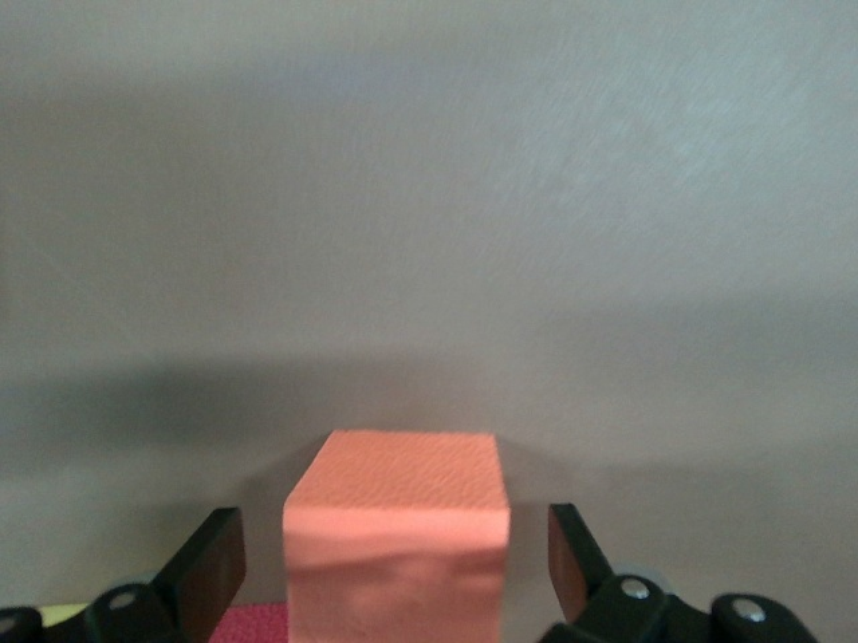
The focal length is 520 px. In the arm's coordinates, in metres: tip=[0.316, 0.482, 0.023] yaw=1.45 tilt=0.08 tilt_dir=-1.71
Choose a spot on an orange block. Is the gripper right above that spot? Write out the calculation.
Orange block: at (398, 543)
Where the gripper would land: (397, 512)
Offset right in the image ≈ 0.004 m
Offset up in the image ≈ 0.006 m (measured in the arm's xy plane; from this camera angle, the point appears below the landing spot)
Image right, in the arm's axes = (cos(yaw), sin(yaw)) = (cos(1.45), sin(1.45)) = (0.121, 0.993)
Image up, in the arm's axes = (-sin(yaw), cos(yaw)) = (-0.993, 0.121)
Move = offset right × image right + offset up × image up = 0.004 × (0.121, 0.993) + 0.006 × (-0.993, 0.121) = (-0.005, 0.005) m
Goal = tip + move = (0.316, 0.482) + (-0.005, 0.005) = (0.311, 0.487) m
Length of the move = √((-0.005)² + 0.005²) = 0.007 m
Lined up (within 0.02 m)? 0.007 < 0.02, so yes
